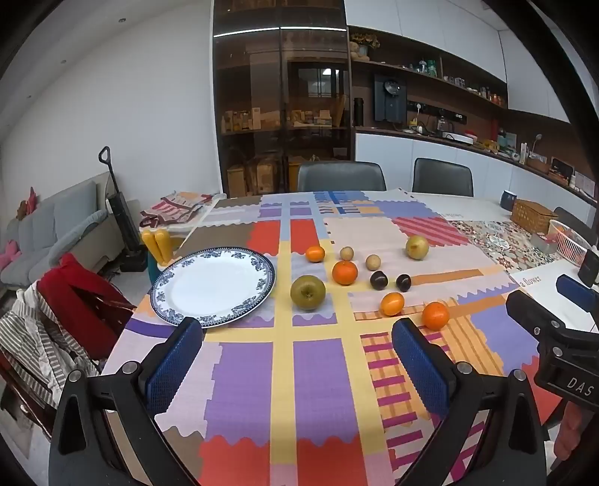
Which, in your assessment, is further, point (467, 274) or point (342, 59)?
point (342, 59)

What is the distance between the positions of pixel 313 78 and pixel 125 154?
161.4 centimetres

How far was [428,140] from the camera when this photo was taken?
1.17 meters

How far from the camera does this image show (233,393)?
209 mm

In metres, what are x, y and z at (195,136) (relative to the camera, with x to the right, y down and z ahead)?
(-0.759, -0.887, 1.449)

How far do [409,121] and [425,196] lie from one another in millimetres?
1121

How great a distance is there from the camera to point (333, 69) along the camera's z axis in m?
1.15

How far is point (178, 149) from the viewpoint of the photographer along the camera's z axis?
1.48 metres

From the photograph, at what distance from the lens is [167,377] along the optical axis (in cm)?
6.8

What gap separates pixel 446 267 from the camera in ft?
1.28

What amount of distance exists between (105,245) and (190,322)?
2151mm

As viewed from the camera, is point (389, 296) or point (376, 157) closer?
point (389, 296)

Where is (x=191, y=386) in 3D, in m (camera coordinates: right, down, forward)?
(-0.120, 0.151, 0.211)

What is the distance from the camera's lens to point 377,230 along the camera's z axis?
1.757 feet

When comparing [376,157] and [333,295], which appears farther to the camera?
[376,157]

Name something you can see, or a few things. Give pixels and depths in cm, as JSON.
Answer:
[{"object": "plate", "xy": [213, 284], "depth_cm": 36.8}, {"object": "patchwork cloth", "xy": [285, 373], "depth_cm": 23.4}]

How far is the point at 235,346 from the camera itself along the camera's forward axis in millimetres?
266

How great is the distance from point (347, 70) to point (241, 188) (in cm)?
105.5
